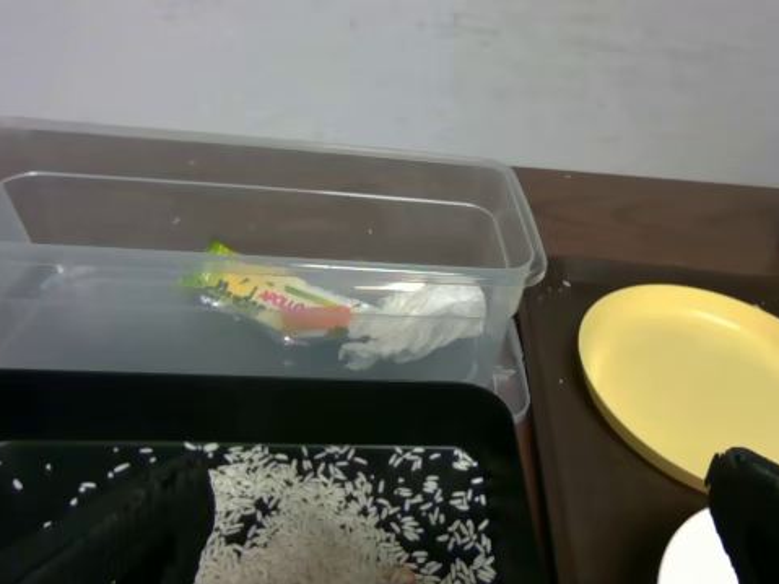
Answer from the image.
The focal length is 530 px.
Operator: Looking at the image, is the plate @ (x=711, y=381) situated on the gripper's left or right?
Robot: right
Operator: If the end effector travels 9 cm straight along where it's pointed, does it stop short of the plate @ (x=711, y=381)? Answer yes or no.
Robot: Yes
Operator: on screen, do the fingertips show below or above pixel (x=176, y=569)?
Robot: Above
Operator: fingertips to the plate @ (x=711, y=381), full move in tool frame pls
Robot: Right: 17.0 cm, down: 13.5 cm and forward: 22.0 cm
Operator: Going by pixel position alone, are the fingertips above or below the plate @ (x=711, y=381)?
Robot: Below
